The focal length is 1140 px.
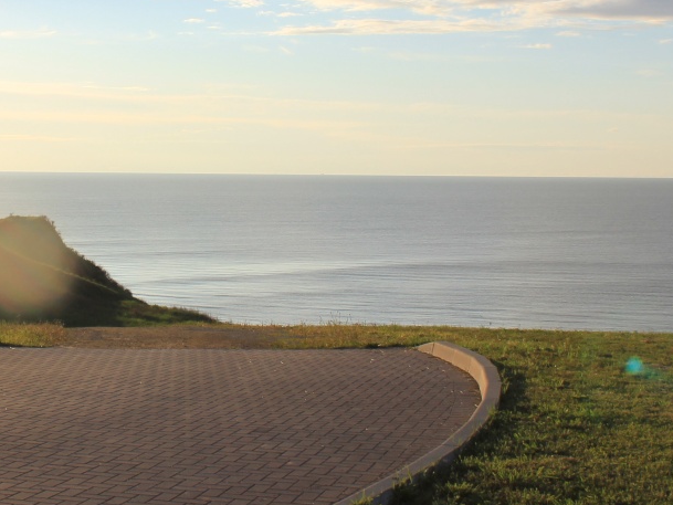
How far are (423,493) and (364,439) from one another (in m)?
1.73

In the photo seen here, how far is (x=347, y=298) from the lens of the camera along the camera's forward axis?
7350cm

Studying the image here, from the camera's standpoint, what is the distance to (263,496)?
7.06 meters

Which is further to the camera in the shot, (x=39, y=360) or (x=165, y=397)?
(x=39, y=360)

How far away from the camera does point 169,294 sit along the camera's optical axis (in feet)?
252

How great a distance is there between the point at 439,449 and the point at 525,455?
1.92 ft

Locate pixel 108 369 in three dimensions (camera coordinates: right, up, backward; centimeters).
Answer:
(-245, -126, -1208)

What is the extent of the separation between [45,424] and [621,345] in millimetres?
8050

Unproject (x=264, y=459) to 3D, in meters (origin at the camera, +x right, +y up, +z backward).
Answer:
(-0.52, -1.44, -8.06)

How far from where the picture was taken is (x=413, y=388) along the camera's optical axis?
1123cm

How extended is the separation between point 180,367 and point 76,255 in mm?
50521

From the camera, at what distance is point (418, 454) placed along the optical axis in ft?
27.2

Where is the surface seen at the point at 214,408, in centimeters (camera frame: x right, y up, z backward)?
(-108, -136, -998)

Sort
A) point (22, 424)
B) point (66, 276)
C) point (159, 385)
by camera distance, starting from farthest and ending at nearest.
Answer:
point (66, 276) > point (159, 385) > point (22, 424)

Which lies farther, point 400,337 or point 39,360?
point 400,337

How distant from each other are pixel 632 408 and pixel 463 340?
5068 mm

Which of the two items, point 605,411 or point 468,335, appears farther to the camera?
point 468,335

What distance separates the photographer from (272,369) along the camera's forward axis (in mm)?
12421

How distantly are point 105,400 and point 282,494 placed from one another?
3523 millimetres

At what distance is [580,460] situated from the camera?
809 centimetres

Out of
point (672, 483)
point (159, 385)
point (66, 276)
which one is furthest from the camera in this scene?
point (66, 276)

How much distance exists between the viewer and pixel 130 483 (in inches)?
286

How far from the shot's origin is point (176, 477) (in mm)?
7430
